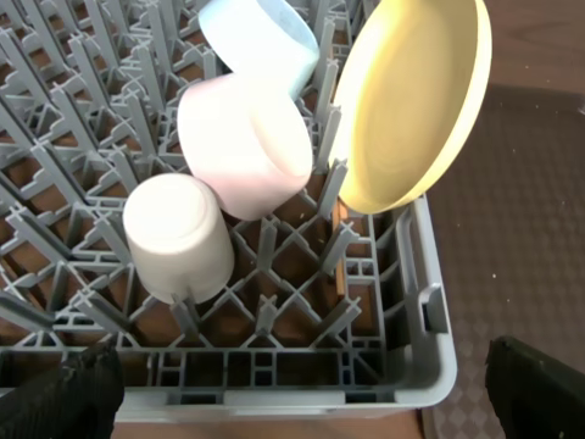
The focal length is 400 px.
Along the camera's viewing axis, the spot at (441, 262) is 36.8cm out.
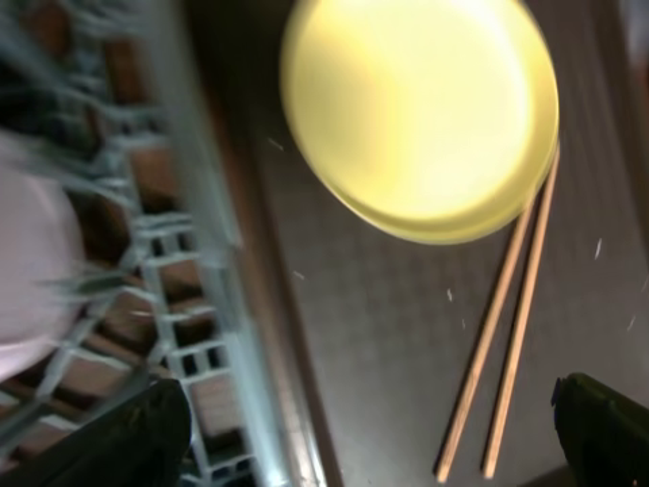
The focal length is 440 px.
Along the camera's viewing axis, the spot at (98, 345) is 25.2cm out.
